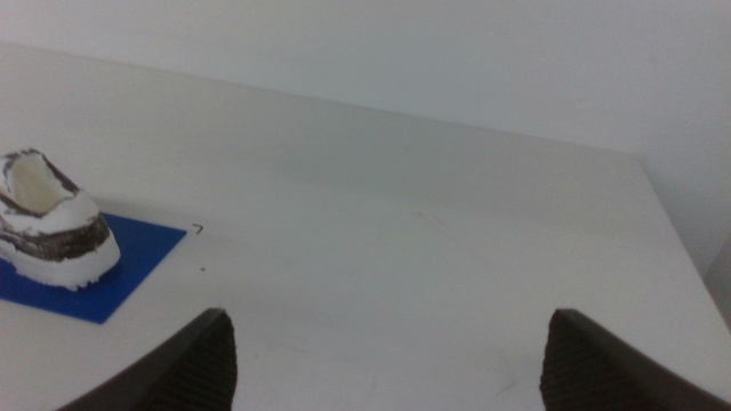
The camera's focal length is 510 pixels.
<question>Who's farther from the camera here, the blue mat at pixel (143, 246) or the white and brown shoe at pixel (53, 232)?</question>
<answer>the blue mat</answer>
